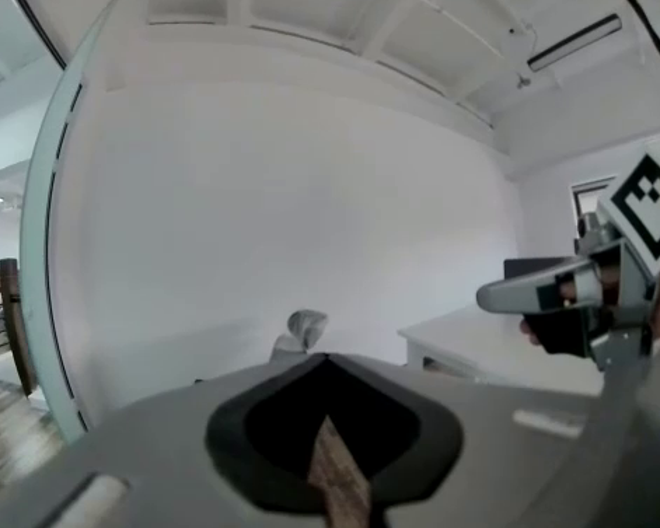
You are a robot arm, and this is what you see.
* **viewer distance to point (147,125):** 89.6 centimetres.
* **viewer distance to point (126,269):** 89.4 centimetres.
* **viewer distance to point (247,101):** 113.7 centimetres.
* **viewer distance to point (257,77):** 124.4 centimetres.
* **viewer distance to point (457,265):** 180.9 centimetres.
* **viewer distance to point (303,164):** 128.3 centimetres.
